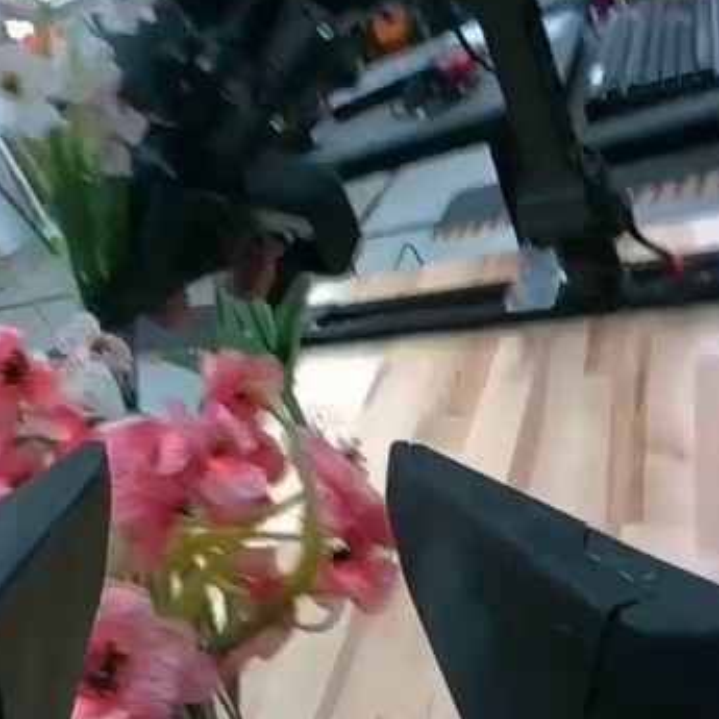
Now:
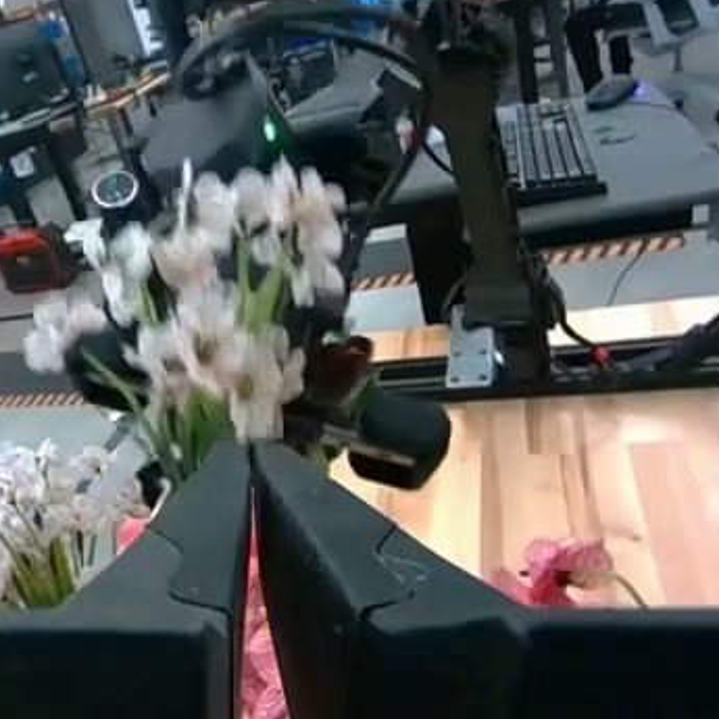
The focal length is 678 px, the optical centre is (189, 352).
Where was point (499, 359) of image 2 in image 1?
[563, 277]
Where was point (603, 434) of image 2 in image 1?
[671, 350]
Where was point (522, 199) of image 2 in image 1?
[618, 106]
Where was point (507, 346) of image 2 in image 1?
[568, 261]
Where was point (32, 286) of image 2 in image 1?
hidden
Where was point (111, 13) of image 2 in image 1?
out of view
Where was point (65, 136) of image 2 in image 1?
hidden
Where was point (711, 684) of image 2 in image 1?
on the gripper
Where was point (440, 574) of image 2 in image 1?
on the gripper
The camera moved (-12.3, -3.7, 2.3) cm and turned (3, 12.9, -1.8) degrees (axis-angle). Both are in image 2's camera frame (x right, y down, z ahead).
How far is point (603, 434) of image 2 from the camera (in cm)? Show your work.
In image 1: (671, 350)
Lens distortion: small
Without the rotation = (671, 350) rotated by (-3, -12.9, 1.8) degrees = (470, 395)
Shift in x = 470 - 603 = -133 px
Pixels from centre = 470 - 189 = 281 px
Depth = (focal length * move right - pixels from centre * move ahead) / shift = (678 * (-12.3) - 281 * 2.3) / (-133) = (-8339.4 - 646.3) / (-133) = -8985.7 / (-133) = 67.6 cm
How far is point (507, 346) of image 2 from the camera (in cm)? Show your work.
In image 1: (568, 261)
Lens distortion: small
Without the rotation = (568, 261) rotated by (-3, -12.9, 1.8) degrees = (388, 312)
Shift in x = 388 - 507 = -119 px
Pixels from centre = 388 - 189 = 199 px
Depth = (focal length * move right - pixels from centre * move ahead) / shift = (678 * (-12.3) - 199 * 2.3) / (-119) = (-8339.4 - 457.7) / (-119) = -8797.1 / (-119) = 73.9 cm
